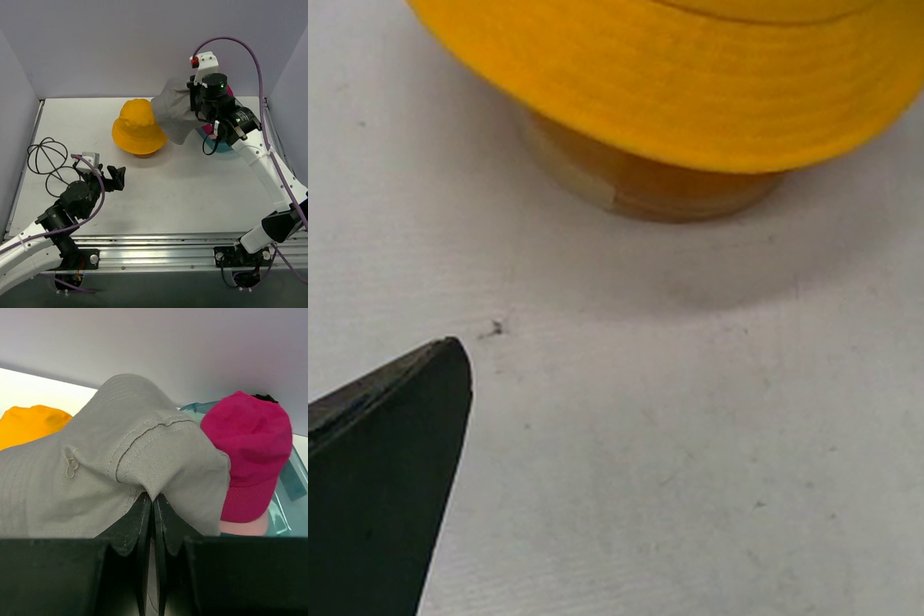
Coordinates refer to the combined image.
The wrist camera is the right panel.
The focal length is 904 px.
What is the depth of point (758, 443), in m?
0.383
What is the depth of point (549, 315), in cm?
39.1
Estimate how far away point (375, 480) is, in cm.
11.1
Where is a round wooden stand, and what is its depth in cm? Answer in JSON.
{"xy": [636, 177], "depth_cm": 41.0}
